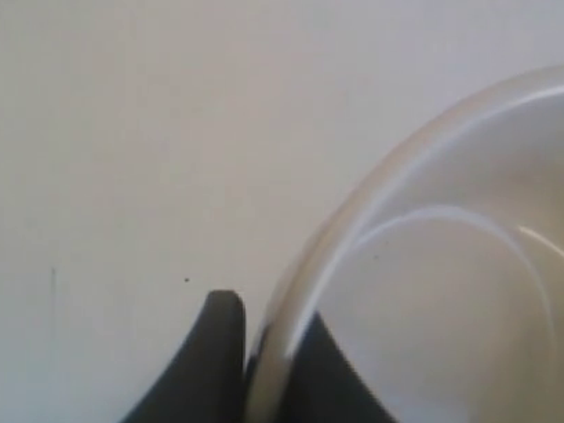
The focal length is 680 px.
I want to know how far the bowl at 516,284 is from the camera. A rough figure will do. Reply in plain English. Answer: I'd estimate 0.16 m.
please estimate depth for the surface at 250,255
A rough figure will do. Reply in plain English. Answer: 0.17 m.
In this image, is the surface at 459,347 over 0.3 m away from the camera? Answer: No.
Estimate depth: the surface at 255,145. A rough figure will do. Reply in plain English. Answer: Roughly 0.17 m from the viewpoint.
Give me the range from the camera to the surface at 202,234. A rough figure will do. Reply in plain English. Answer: It's roughly 0.17 m from the lens.
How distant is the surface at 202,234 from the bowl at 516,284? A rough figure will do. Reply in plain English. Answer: About 0.08 m apart.
